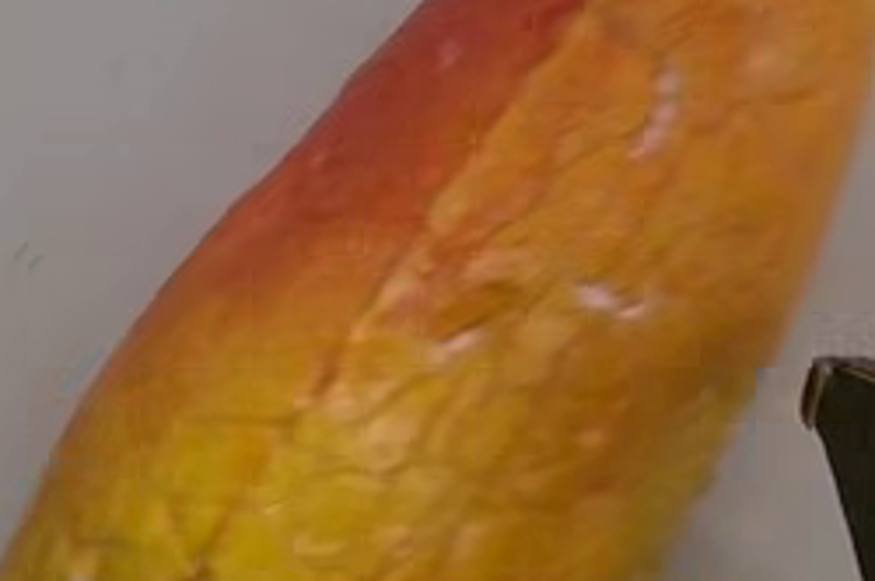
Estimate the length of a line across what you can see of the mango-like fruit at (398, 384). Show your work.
Actual size ≈ 4.0 cm
Opposite edges: (193, 256), (662, 549)
Apparent size = √((662 - 193)² + (549 - 256)²) = 553 px
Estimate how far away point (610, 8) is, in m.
0.103
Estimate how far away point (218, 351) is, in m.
0.095
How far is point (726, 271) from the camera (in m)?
0.101
